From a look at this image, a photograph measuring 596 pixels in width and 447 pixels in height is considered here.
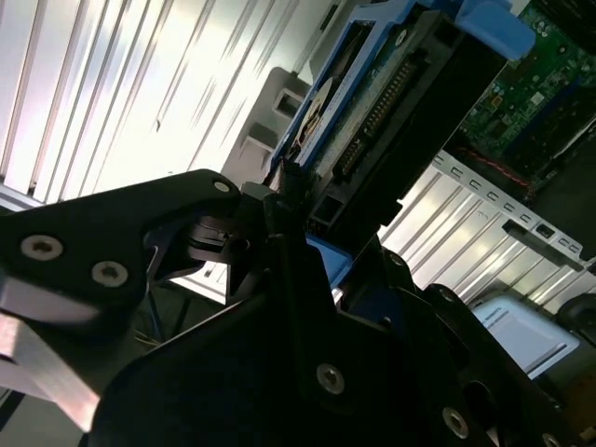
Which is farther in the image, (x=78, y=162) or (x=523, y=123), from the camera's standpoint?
(x=78, y=162)

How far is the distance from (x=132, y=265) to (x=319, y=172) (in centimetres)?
8.1

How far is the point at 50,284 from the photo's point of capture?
0.063m

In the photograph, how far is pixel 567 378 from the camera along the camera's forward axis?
2035 mm

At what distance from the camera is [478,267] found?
0.591m

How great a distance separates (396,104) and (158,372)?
0.095m

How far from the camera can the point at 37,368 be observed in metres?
0.069

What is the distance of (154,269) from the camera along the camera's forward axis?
0.099 m

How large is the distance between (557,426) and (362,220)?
7.4 centimetres

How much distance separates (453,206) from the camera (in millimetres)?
535

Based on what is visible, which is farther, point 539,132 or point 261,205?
point 539,132

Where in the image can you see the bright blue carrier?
[321,254]

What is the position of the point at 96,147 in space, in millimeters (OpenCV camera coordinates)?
(-268, -98, 490)

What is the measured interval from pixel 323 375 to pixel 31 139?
566mm

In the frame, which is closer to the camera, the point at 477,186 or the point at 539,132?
the point at 477,186

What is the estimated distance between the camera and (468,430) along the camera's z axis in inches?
2.83

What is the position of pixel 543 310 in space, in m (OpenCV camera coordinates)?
(0.432, 0.157, 0.639)

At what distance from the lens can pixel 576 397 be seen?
6.508 feet
